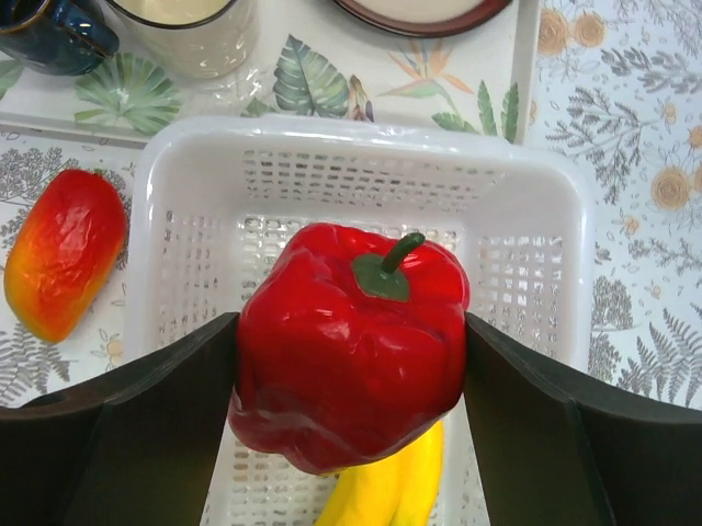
Reading the image from its top edge downward, does the dark cup come after the red pepper at (352, 339)? Answer: no
Would a block dropped immediately to the image-right of the red pepper at (352, 339) crowd the space between the red pepper at (352, 339) and the dark cup? Answer: no
If I exchange the positions of the red pepper at (352, 339) and the dark cup, which way does the red pepper at (352, 339) travel in this photo, left or right? Answer: left
If this picture were rotated 90 degrees clockwise, which of the dark cup or the red pepper at (352, 339) would be further left? Answer: the red pepper
